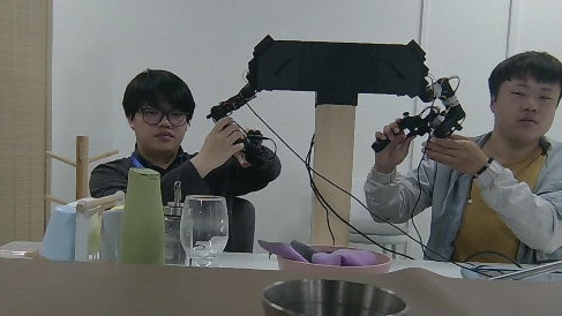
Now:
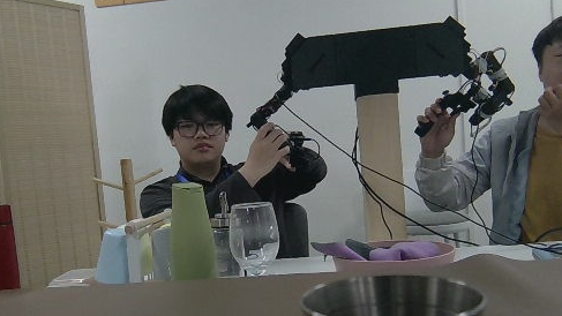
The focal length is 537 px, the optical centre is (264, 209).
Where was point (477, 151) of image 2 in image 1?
[423, 169]
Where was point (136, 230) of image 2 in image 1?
[88, 209]
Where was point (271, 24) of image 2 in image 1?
[242, 19]
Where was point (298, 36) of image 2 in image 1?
[267, 38]
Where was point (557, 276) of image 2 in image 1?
[479, 295]
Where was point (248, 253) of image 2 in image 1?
[196, 243]
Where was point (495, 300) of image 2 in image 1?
[420, 310]
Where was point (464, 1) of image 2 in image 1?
[428, 25]
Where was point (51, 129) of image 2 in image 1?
[4, 94]
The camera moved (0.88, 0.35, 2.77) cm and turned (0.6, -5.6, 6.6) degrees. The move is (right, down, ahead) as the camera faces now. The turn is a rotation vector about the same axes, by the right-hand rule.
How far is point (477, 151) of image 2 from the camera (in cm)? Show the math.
Match in image 1: (423, 169)
Lens distortion: small
Without the rotation = (423, 169) rotated by (-0.6, 5.6, -6.6) degrees = (476, 152)
Parallax in x = 476 − 477 = -1 px, too small to triangulate
Depth ≈ 159.1 cm
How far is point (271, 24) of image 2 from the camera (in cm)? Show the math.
Match in image 1: (242, 19)
Lens distortion: small
Without the rotation = (242, 19) rotated by (-0.6, 5.6, -6.6) degrees = (273, 26)
Parallax in x = 273 − 271 = 2 px, too small to triangulate
Depth ≈ 253.2 cm
